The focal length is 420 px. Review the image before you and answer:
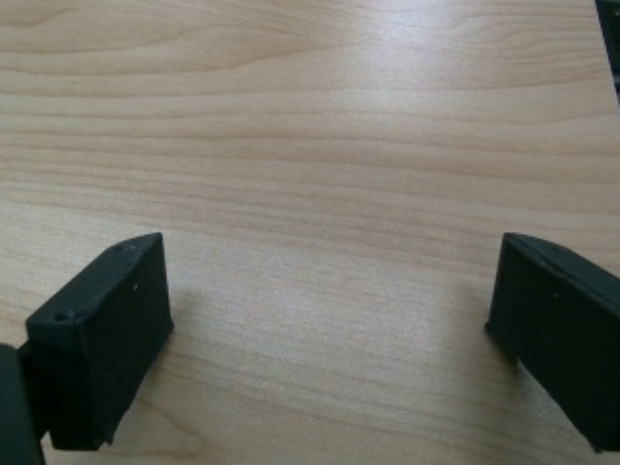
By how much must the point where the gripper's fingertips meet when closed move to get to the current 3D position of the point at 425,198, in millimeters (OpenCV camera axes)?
(28, -16, 8)

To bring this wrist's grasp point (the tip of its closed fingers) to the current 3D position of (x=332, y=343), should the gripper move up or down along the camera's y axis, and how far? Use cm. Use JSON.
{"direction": "down", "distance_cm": 2.0}

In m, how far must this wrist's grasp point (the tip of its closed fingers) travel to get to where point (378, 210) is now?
0.020

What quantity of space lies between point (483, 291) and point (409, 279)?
0.019 meters

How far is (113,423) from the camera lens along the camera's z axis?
65 millimetres

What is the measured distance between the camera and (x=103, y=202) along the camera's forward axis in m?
0.117

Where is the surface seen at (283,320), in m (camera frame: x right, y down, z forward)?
(-0.006, 0.021, 0.102)

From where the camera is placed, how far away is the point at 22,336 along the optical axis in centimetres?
9.8

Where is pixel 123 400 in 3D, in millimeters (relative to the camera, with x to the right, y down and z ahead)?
(-31, 28, 68)

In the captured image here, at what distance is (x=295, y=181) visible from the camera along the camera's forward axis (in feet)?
0.401

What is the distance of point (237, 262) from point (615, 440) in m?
0.082

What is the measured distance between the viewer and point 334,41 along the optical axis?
0.498 ft

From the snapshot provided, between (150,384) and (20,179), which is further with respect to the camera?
(20,179)

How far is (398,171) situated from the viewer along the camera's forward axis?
12.5cm

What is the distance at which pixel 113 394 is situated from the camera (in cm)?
6.5

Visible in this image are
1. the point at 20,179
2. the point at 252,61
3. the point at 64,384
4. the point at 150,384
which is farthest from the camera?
the point at 252,61

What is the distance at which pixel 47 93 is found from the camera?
5.37 inches

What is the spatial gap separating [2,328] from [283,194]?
0.078m

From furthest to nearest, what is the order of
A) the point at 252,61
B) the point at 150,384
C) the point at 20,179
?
the point at 252,61 → the point at 20,179 → the point at 150,384

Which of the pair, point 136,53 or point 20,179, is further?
point 136,53

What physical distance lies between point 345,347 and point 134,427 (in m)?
0.050

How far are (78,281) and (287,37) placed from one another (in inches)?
4.72

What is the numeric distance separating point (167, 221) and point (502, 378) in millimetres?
92

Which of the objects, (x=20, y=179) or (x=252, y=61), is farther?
(x=252, y=61)

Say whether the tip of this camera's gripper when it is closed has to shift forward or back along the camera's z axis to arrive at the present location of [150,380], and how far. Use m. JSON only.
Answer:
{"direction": "back", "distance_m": 0.018}

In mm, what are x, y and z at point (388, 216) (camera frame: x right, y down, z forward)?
(22, -5, 117)

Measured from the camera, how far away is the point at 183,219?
11.5 cm
